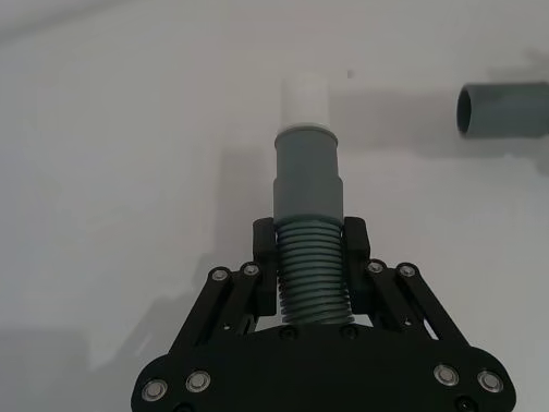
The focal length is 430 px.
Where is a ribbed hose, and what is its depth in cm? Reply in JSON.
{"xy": [310, 273], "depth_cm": 14.0}
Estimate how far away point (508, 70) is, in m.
0.222
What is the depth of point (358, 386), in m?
0.089
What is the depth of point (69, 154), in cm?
17.8
